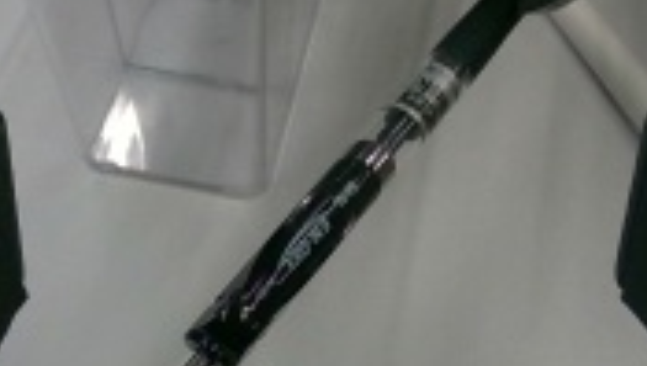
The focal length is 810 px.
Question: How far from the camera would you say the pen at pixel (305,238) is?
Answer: 15.8 cm.

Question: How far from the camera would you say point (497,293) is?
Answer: 23.6 cm.

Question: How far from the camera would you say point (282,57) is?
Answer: 22.9 cm.

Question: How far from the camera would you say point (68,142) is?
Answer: 25.9 cm.

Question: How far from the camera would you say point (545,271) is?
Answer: 24.0 cm.

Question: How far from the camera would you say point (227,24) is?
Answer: 18.6 cm.

